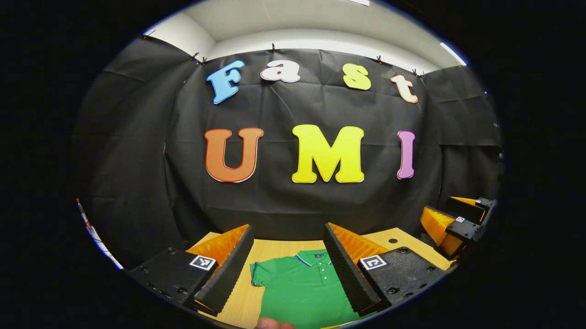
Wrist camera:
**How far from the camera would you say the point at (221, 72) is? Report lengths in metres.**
Around 0.668 metres.

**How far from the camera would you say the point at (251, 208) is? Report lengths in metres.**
Around 0.648 metres.

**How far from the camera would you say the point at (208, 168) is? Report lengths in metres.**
Around 0.652 metres.

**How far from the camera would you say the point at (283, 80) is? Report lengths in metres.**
Around 0.671 metres.

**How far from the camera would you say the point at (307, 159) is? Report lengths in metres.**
Around 0.653 metres.

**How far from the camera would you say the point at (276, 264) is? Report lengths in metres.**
Around 0.439 metres.

